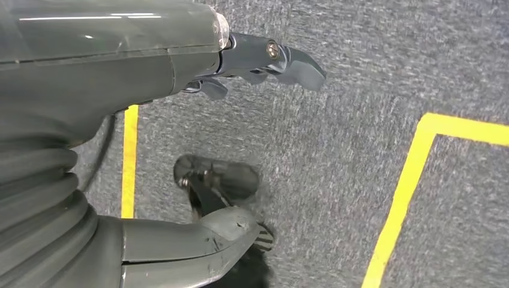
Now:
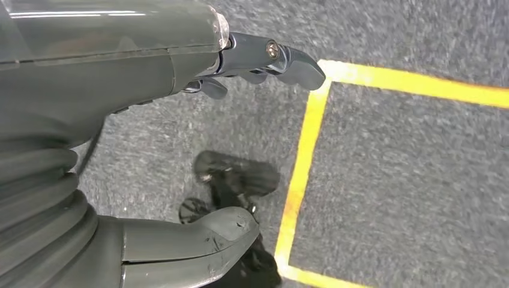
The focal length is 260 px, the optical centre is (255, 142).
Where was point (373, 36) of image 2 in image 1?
[362, 46]
